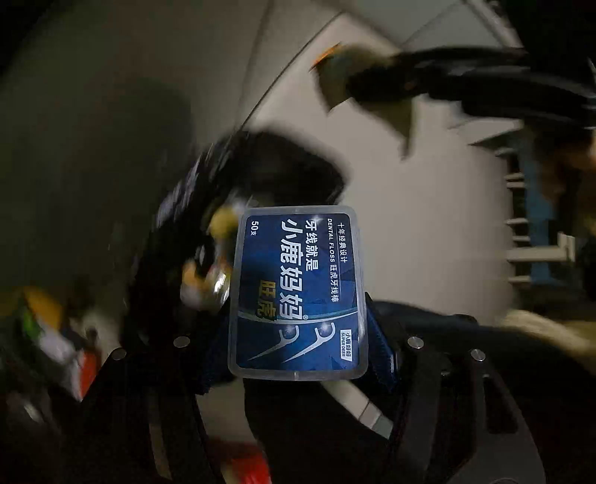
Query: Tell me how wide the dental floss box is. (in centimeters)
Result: 6.1 centimetres
